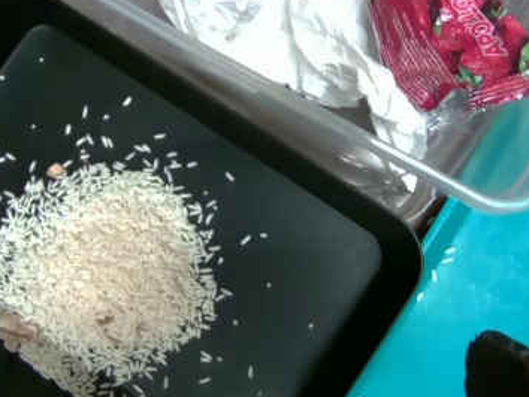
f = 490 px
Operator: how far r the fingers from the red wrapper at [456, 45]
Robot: 17.5 centimeters.
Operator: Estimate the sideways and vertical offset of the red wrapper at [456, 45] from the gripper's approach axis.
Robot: Right: 9.5 centimeters / up: 3.2 centimeters.
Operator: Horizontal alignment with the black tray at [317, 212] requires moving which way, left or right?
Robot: Right.
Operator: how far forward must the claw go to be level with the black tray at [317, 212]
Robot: 16.1 centimeters.
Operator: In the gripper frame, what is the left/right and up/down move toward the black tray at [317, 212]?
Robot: Right: 4.4 centimeters / down: 6.3 centimeters.
